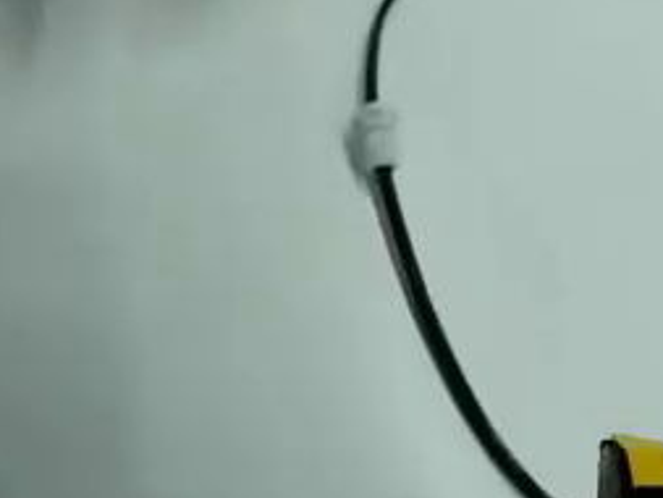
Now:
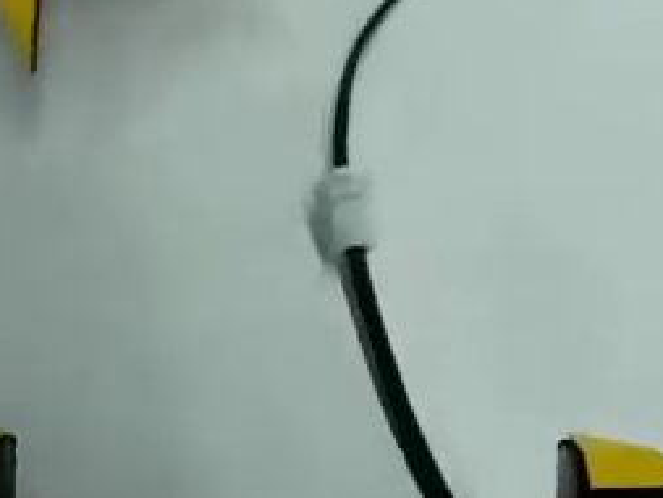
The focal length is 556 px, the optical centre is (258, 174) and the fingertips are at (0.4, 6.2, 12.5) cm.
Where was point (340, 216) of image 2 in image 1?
[372, 140]
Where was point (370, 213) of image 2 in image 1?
[397, 140]
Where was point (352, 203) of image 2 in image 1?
[383, 132]
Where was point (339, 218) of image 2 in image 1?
[371, 142]
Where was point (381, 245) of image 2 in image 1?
[403, 164]
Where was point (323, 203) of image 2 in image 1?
[358, 130]
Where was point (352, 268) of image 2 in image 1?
[381, 185]
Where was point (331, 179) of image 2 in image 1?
[364, 112]
